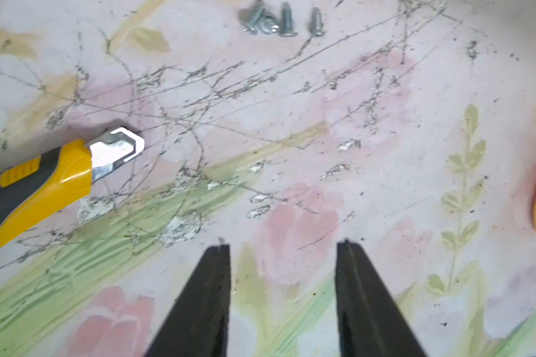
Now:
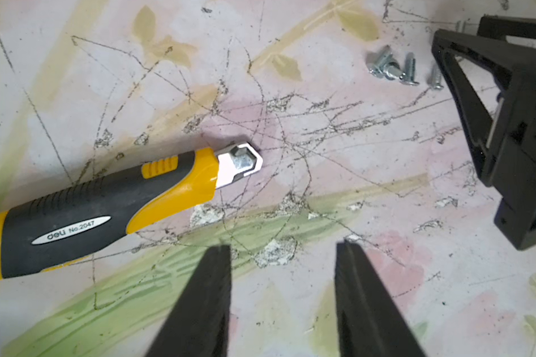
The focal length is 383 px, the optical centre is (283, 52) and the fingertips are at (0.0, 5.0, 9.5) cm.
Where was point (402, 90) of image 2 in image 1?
[283, 43]
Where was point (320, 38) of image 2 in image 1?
[183, 3]
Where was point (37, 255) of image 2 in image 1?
out of view
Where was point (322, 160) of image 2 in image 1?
[212, 129]
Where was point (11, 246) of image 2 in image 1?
out of view
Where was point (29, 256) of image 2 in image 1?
out of view
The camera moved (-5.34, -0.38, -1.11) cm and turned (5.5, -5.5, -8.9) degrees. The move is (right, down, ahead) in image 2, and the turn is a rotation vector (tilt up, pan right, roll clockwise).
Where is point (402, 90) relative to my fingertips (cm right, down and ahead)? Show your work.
In image 1: (283, 43)
Lens distortion: small
Corrected for the turn = (283, 43) rotated by (-5.5, 5.5, 8.9) degrees = (318, 83)
Parallax in x = 318 - 402 = -84 px
Pixels from centre = 318 - 283 = 35 px
Depth = (focal length × move right - pixels from centre × move ahead) / parallax = (383 × (-5.34) - 35 × (-1.11)) / (-84) = (-2045.22 - (-38.85)) / (-84) = -2006.37 / (-84) = 23.9 cm
Right of the camera ≈ 7.4 cm
Down from the camera ≈ 2.2 cm
Offset = (right, down, depth) - fingertips = (7.4, 2.2, 23.9) - (0.0, 5.0, 9.5) = (7.4, -2.8, 14.4) cm
Would closing now pinch that exact spot? no
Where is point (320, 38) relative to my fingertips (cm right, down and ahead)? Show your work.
In image 1: (183, 3)
Lens distortion: small
Corrected for the turn = (183, 3) rotated by (-5.5, 5.5, 8.9) degrees = (228, 29)
Parallax in x = 228 - 320 = -92 px
Pixels from centre = 228 - 283 = -55 px
Depth = (focal length × move right - pixels from centre × move ahead) / parallax = (383 × (-5.34) - (-55) × (-1.11)) / (-92) = (-2045.22 - 61.05) / (-92) = -2106.27 / (-92) = 22.9 cm
Right of the camera = (x - centre x) × depth / focal length = (320 - 283) × 22.9 / 383 = 2.2 cm
Down from the camera = (y - centre y) × depth / focal length = (38 - 52) × 22.9 / 383 = -0.8 cm
Offset = (right, down, depth) - fingertips = (2.2, -0.8, 22.9) - (0.0, 5.0, 9.5) = (2.2, -5.8, 13.4) cm
Would closing now pinch that exact spot? no
